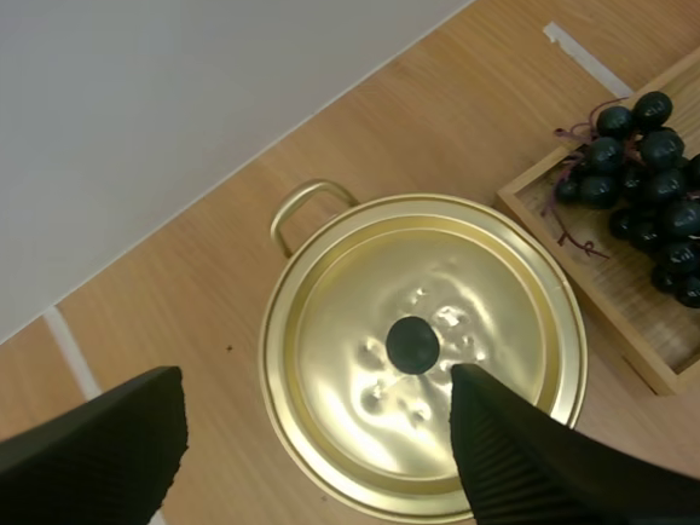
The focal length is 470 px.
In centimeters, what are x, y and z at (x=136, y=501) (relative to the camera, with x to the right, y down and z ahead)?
(-4.1, 4.6, 9.1)

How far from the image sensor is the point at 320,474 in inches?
9.43

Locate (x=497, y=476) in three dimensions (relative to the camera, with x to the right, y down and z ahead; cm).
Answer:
(2.7, 3.8, 8.3)

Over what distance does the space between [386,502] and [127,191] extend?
263 mm

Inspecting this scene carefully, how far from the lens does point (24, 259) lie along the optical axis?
32.6cm

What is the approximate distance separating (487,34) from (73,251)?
0.359 meters

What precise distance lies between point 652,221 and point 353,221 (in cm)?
17.4

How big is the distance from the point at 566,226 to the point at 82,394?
0.370 meters

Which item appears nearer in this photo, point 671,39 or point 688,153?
point 688,153

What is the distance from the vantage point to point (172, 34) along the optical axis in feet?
0.844

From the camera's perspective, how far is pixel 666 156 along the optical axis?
254 mm

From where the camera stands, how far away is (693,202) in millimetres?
250

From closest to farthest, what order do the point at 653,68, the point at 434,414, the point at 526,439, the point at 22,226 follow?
1. the point at 526,439
2. the point at 434,414
3. the point at 22,226
4. the point at 653,68

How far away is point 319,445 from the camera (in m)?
0.244

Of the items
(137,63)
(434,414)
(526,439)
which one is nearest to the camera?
(526,439)

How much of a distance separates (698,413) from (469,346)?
16.3 cm

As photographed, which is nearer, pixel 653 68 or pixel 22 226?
pixel 22 226

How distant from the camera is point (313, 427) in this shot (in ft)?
0.815

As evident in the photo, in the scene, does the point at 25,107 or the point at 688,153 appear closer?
the point at 25,107

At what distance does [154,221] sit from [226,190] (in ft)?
0.202

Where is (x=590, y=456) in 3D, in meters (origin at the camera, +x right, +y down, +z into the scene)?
(0.035, 0.029, 0.067)

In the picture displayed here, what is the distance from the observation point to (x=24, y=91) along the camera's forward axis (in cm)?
23.5

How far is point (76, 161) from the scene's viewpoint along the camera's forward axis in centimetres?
28.7
